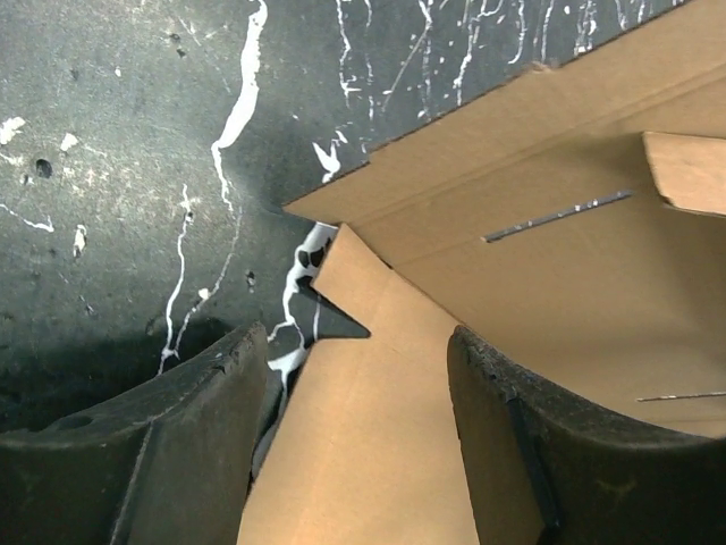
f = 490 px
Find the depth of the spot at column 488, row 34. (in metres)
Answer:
0.236 metres from the camera.
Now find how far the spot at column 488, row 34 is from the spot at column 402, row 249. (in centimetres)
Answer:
It comes to 12.5 centimetres.
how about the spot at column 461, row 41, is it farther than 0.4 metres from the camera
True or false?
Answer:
false
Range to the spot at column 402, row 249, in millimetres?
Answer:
187 millimetres.
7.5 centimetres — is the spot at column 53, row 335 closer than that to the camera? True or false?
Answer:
false
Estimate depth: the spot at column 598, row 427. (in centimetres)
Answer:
It's 7.2 centimetres away.
